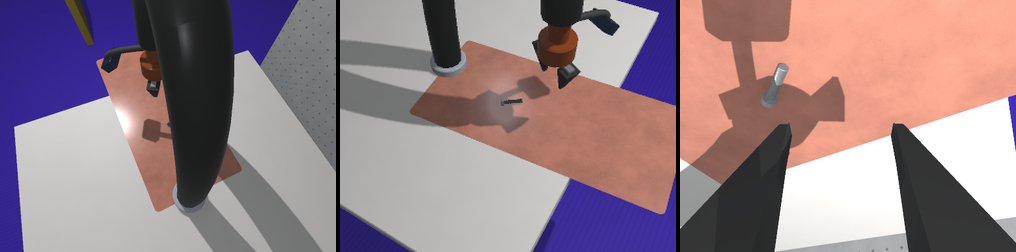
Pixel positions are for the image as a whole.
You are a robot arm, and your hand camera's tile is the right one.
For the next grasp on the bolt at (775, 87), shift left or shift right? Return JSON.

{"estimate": "left"}

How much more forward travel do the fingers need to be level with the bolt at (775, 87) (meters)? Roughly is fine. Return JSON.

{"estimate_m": 0.10}

